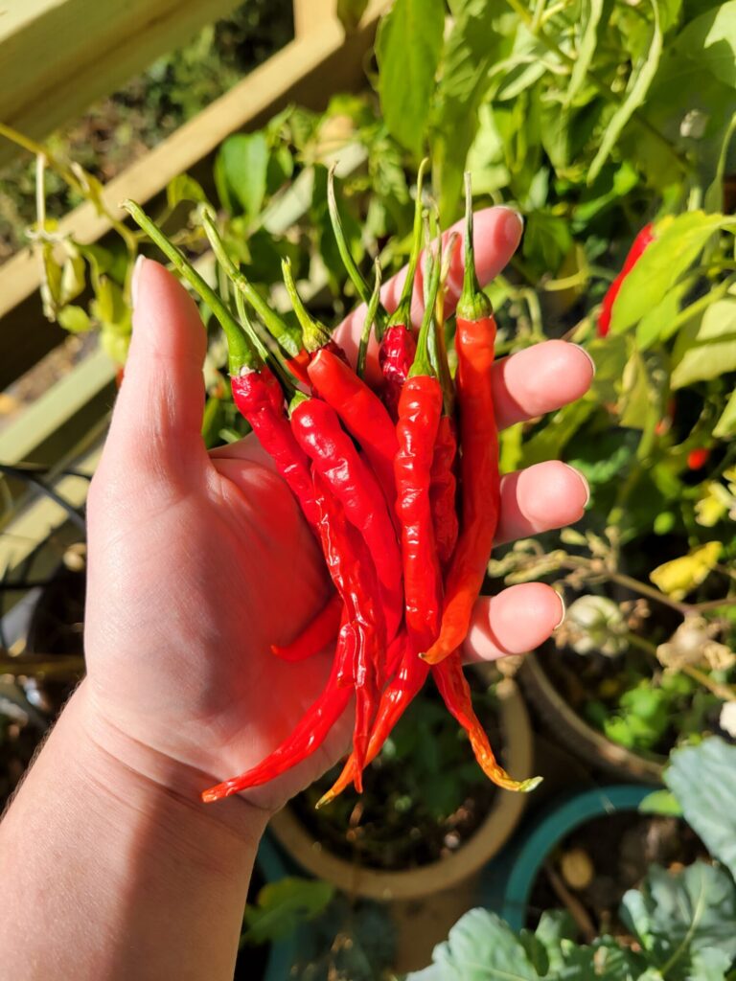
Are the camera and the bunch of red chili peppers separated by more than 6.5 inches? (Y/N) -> Y.
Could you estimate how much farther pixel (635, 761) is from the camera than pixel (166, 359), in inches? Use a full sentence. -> Along the optical axis, pixel (635, 761) is offset behind pixel (166, 359) by 4.9 inches.
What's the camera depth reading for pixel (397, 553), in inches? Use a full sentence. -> Along the camera's viewing axis, pixel (397, 553) is 12.7 inches out.
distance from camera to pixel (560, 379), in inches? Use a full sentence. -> Pixel (560, 379) lies at roughly 12.8 inches from the camera.
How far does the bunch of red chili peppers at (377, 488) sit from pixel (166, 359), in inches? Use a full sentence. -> A straight line from pixel (166, 359) to the bunch of red chili peppers at (377, 488) would be 2.7 inches long.
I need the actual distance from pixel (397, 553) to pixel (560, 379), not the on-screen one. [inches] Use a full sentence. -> Pixel (560, 379) lies at a distance from pixel (397, 553) of about 2.7 inches.
